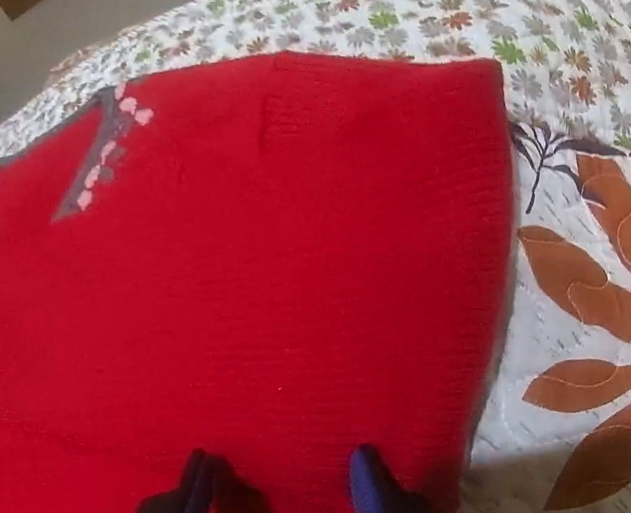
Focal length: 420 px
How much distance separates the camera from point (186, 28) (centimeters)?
23.5

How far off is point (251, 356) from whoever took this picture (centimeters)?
11.9

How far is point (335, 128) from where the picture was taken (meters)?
0.147

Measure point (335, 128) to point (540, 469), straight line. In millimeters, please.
127

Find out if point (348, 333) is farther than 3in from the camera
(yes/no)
Yes

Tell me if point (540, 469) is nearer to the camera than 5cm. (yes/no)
No

